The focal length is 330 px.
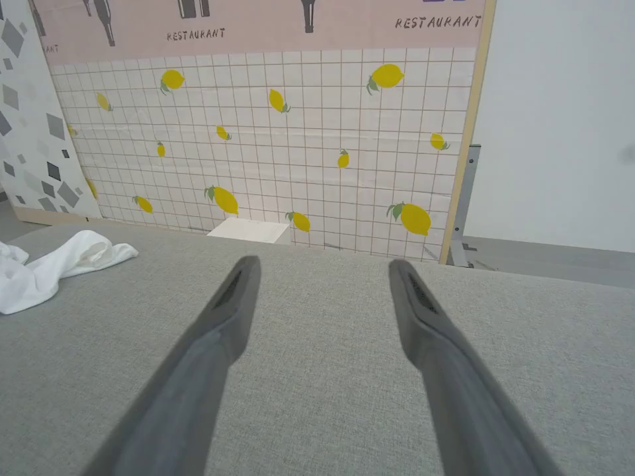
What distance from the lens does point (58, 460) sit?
204 millimetres

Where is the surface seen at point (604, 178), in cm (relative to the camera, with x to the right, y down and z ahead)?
(78.1, -16.3, 87.5)

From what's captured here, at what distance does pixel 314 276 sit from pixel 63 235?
17.39 inches

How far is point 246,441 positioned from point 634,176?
1.139 m

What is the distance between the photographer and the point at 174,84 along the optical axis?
908 millimetres

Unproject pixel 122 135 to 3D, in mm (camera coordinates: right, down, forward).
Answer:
(-639, -335, 1042)

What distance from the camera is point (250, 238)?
37.21 inches

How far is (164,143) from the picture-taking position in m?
1.010

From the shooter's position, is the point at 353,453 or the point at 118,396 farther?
the point at 118,396

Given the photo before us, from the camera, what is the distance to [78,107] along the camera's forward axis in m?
1.034

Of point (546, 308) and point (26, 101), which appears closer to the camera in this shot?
point (546, 308)

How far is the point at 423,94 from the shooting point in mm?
753

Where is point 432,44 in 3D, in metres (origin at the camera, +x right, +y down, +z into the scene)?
(0.252, -0.423, 0.704)

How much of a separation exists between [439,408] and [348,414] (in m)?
0.180

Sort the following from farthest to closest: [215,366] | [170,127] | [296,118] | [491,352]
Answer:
[170,127]
[296,118]
[491,352]
[215,366]

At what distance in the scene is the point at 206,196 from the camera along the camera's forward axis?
1.065 m

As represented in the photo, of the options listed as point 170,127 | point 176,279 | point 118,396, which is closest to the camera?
point 118,396

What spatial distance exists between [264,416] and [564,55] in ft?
3.341

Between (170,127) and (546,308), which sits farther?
(170,127)

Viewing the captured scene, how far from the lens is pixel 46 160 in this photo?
1191 millimetres

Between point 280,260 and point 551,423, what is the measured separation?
30.6 cm

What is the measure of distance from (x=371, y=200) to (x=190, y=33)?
0.649 meters

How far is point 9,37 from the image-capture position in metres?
0.976
